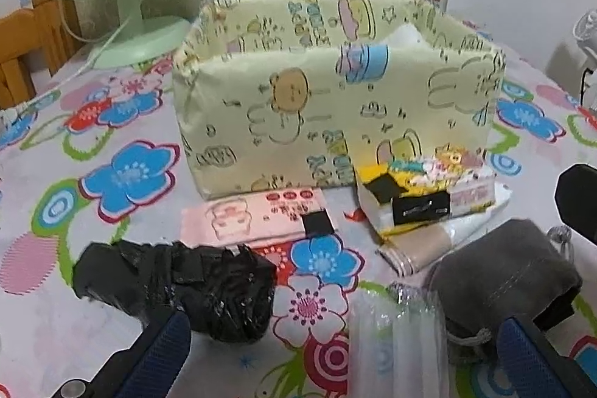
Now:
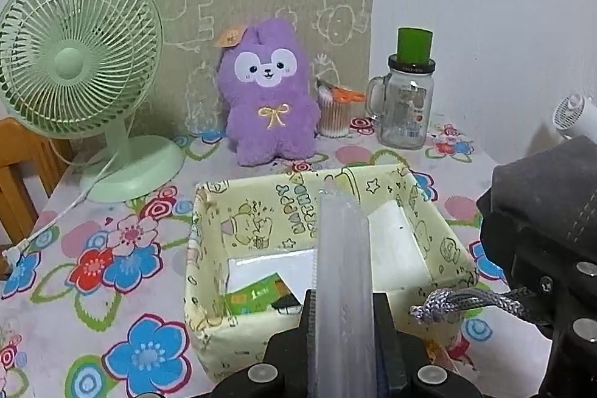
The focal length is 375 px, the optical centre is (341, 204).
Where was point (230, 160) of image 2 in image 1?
hidden
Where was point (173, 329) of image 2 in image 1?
[163, 150]
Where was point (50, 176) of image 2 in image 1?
[58, 63]
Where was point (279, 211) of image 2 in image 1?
[290, 31]
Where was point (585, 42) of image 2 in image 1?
out of view
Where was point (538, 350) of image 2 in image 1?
hidden
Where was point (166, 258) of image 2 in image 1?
[167, 98]
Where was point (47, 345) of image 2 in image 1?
[26, 180]
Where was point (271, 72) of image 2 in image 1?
out of view
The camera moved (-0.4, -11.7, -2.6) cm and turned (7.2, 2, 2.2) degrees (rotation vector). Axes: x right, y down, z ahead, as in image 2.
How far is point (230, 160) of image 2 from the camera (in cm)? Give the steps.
Same point in image 1: hidden, so can't triangulate
Estimated depth ≈ 54.3 cm
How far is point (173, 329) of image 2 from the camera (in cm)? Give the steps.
Same point in image 1: (163, 150)
Lens distortion: too large to triangulate
Estimated depth ≈ 30.2 cm
